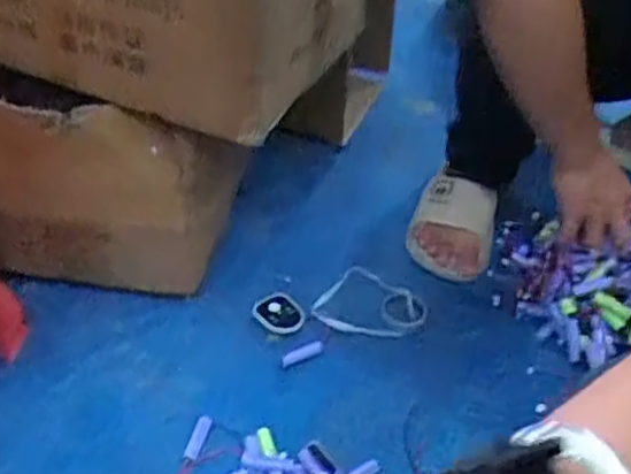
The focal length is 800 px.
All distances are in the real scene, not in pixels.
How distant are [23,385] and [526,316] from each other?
581 mm

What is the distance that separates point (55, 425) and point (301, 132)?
19.57 inches

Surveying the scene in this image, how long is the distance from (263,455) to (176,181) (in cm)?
30.1

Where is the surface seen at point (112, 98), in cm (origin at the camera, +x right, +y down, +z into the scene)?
(-19.9, -13.6, 79.3)

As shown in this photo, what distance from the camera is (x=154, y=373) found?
901 mm

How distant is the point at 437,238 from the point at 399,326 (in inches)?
7.29

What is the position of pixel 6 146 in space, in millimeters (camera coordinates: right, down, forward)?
(-312, -91, 822)

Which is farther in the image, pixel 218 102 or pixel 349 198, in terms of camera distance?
pixel 349 198

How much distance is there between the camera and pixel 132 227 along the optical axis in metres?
0.895

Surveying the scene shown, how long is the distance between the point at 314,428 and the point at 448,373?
0.172 metres

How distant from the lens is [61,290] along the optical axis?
0.929 m

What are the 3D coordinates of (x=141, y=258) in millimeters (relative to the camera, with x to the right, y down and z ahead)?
(-196, 24, 917)

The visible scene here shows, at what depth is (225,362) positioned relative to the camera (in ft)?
2.951

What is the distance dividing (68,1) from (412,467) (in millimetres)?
550

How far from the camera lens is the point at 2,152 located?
0.830 meters

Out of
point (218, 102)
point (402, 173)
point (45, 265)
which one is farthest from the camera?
point (402, 173)

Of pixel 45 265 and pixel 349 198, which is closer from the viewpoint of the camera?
pixel 45 265

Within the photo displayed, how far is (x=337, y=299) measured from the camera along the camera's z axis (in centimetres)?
96.5

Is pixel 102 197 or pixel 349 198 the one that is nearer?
pixel 102 197

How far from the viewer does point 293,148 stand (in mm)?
1128

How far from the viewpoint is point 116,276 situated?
0.927m

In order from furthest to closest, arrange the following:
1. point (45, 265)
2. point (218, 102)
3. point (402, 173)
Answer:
point (402, 173) > point (45, 265) > point (218, 102)

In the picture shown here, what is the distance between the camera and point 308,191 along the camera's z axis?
112.5cm
